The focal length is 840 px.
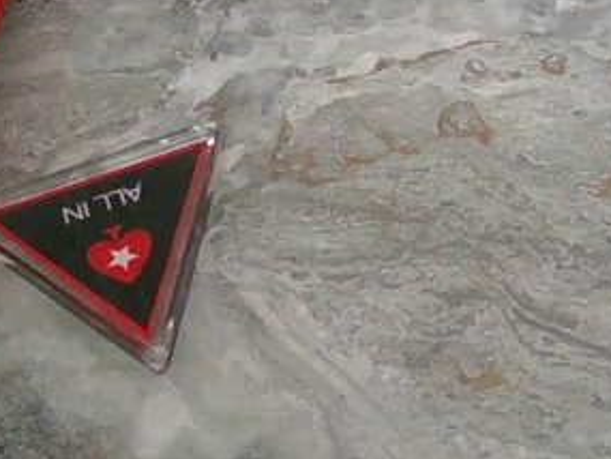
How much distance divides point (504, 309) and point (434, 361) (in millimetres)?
20

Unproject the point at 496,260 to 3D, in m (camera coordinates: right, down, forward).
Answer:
(0.043, 0.007, 0.191)

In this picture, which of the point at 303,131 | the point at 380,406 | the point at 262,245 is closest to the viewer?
the point at 380,406

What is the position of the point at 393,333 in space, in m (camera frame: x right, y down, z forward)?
(0.019, 0.022, 0.180)

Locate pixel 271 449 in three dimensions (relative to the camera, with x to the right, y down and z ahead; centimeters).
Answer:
(-0.7, 4.3, 16.4)

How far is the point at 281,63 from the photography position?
0.240 metres

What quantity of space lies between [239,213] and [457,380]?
67mm

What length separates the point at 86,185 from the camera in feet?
0.666

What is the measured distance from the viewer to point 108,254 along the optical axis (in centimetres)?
18.9

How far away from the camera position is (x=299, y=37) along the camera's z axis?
24.7cm

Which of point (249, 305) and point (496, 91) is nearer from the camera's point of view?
point (249, 305)

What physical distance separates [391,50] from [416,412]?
0.113 m

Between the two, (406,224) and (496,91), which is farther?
(496,91)

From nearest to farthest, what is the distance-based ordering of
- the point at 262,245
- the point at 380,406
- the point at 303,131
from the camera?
the point at 380,406 < the point at 262,245 < the point at 303,131

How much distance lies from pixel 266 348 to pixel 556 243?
70 millimetres

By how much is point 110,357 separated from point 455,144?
0.328 ft

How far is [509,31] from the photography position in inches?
9.55

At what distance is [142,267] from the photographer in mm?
187

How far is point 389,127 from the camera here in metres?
0.221

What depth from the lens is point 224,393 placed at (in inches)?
6.80

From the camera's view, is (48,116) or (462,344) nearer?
(462,344)

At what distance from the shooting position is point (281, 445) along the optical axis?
165 mm

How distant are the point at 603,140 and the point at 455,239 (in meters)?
0.050
